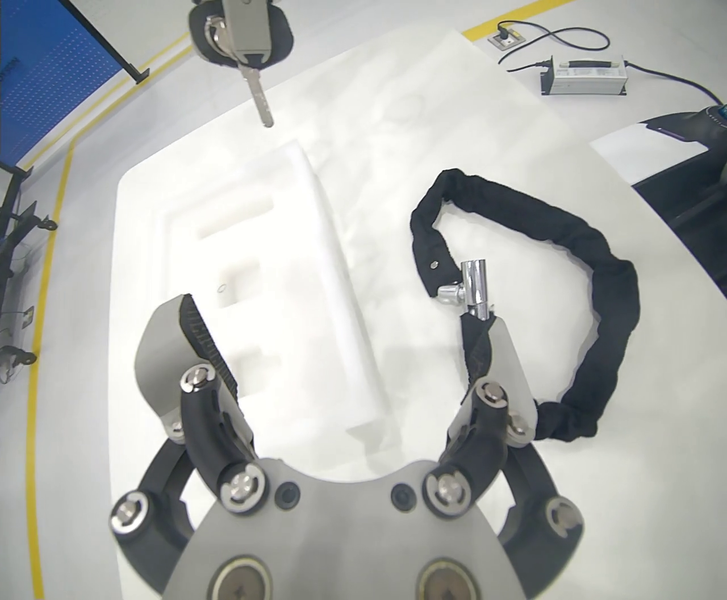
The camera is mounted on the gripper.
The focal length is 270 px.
- If I'm looking through this camera, how far away is the spot at <397, 533>?
- 5 centimetres.
- What's the range from the camera to the blade seen at <257, 95>?
- 15 centimetres.
- For this image, is the spot at <70, 428> less than 300 centimetres away from the camera? Reply YES or NO.
- YES.
- Between the spot at <483, 254> and the spot at <325, 195>, which is further from where the shot was taken?
- The spot at <325, 195>.
- Quick one: depth of the spot at <178, 287>?
- 30 centimetres.
